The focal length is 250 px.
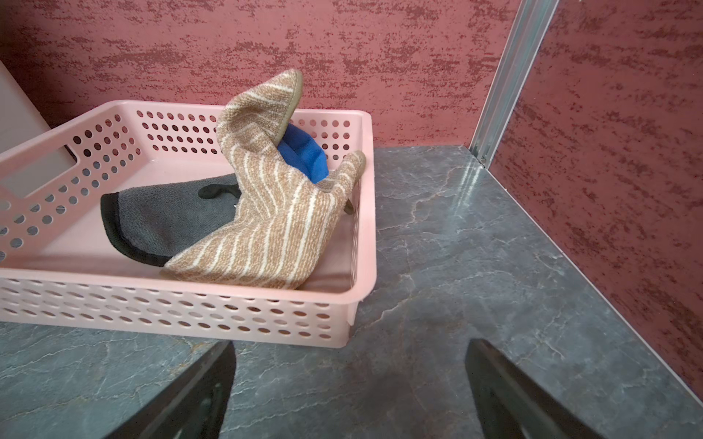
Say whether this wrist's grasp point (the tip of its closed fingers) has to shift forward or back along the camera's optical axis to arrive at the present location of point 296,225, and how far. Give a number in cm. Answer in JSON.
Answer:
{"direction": "forward", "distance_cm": 8.1}

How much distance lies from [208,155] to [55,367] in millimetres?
260

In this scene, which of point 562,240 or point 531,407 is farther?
point 562,240

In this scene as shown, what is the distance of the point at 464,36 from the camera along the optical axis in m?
0.382

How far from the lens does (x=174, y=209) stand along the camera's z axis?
0.838ft

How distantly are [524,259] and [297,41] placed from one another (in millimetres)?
393

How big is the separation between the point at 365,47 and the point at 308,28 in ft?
0.281

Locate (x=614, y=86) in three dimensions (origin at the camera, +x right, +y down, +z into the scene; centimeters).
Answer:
(29.8, -13.4, 27.3)

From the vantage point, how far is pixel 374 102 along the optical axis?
1.391ft

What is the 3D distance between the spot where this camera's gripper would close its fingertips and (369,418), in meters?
0.100

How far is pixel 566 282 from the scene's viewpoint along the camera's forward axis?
241 millimetres

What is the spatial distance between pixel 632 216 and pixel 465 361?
0.303 m

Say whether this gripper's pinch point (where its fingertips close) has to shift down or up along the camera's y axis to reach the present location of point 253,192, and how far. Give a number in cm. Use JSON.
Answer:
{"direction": "up", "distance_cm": 6.8}

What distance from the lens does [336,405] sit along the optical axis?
167 mm

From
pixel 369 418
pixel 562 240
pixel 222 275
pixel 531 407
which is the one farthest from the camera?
pixel 562 240

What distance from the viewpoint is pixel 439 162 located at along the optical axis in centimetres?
40.1

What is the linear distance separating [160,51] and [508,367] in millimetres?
486

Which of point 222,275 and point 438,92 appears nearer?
point 222,275

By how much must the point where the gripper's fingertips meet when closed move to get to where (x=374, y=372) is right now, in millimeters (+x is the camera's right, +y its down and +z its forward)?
(20, 57, 86)

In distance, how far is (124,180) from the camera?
332 millimetres

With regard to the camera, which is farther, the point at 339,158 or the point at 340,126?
the point at 339,158

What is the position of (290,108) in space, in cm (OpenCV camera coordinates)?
(-5.7, -9.9, 24.5)

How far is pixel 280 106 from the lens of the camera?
24.0 centimetres

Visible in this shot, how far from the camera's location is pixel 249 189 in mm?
202

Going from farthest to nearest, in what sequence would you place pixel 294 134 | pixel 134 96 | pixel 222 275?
pixel 134 96
pixel 294 134
pixel 222 275

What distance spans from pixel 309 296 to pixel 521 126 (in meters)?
0.443

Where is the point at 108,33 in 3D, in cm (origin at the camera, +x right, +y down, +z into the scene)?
(-31.8, -22.6, 32.6)
